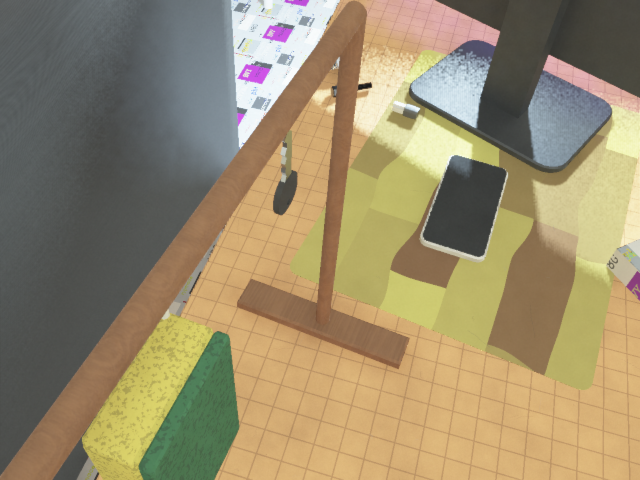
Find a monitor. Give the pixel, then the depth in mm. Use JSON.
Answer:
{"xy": [517, 69], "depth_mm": 757}

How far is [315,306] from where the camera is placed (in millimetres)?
604

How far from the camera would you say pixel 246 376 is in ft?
1.862

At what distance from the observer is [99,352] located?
0.684ft

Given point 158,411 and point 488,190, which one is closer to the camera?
point 158,411

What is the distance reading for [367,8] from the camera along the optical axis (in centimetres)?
95.4

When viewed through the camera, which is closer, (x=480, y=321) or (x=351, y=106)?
(x=351, y=106)

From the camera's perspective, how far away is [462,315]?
2.035 ft

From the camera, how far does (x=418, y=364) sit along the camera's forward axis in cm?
58.5

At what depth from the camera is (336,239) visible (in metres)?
0.499

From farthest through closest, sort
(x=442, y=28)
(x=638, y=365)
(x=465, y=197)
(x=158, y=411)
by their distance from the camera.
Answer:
1. (x=442, y=28)
2. (x=465, y=197)
3. (x=638, y=365)
4. (x=158, y=411)

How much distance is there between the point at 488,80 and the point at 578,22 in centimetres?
12.3

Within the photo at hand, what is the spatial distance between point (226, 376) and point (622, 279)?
524mm

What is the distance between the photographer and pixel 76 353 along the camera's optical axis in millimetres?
1010

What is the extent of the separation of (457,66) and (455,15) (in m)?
0.142

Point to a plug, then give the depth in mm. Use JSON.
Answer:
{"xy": [406, 110], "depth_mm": 793}

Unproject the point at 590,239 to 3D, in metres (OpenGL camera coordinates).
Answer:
(0.288, 0.001, -0.691)

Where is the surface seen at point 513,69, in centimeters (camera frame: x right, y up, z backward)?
(22.7, 20.0, -76.0)

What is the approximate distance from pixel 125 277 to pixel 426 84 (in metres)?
0.612
